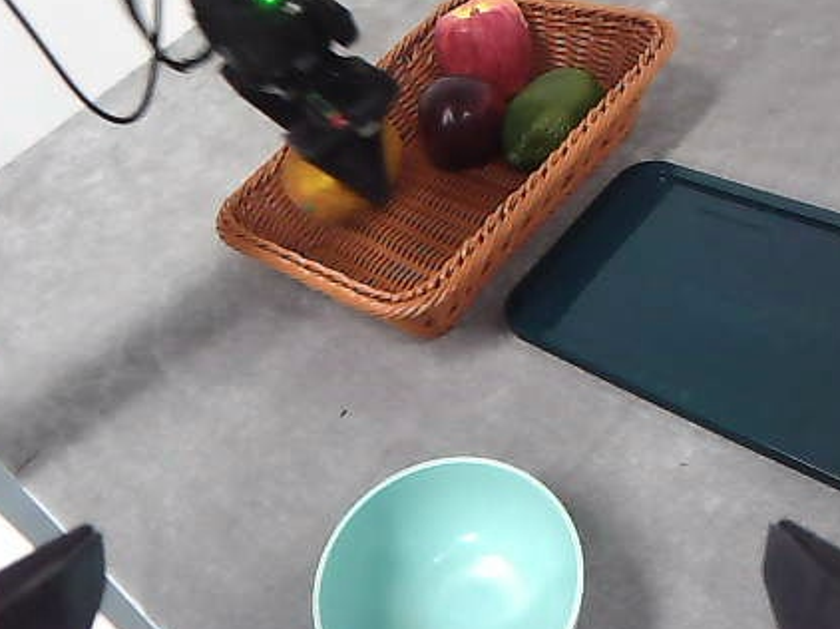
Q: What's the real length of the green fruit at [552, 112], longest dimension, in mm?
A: Approximately 75 millimetres.
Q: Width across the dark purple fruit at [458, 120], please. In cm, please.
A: Approximately 5.6 centimetres.
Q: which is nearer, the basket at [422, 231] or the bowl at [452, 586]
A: The bowl.
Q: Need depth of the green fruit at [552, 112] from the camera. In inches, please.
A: Approximately 22.3 inches.
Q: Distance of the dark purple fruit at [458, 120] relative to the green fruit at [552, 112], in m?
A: Approximately 0.062 metres.
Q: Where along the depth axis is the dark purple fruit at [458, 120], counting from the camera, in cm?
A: Approximately 58.9 centimetres.
